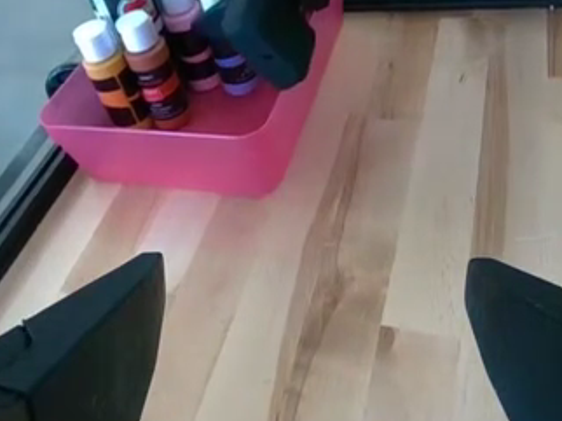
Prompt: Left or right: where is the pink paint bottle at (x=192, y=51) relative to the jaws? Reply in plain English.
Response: Horizontally, the pink paint bottle at (x=192, y=51) is offset from the gripper to the left.

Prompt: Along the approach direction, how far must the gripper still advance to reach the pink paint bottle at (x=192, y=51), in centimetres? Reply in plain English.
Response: The pink paint bottle at (x=192, y=51) lies ahead of the gripper tips, along the gripper axis, by 38.6 cm.

